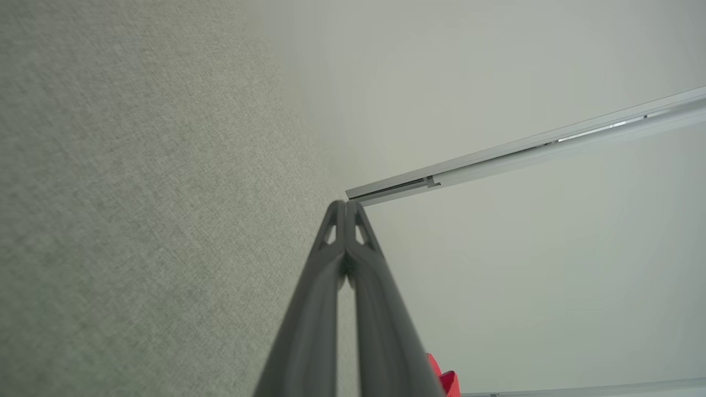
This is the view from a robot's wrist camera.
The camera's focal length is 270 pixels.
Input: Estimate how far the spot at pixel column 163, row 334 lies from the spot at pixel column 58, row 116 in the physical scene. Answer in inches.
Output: 4.5 inches
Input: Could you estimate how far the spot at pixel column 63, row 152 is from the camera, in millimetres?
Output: About 115 millimetres from the camera.
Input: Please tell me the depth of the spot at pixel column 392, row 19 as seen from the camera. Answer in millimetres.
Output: The spot at pixel column 392, row 19 sits about 569 millimetres away.
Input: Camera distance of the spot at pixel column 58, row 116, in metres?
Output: Roughly 0.116 metres.
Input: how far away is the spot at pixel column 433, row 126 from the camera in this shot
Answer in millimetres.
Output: That's 655 millimetres.
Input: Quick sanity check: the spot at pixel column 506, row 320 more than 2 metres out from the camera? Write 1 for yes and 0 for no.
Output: 0
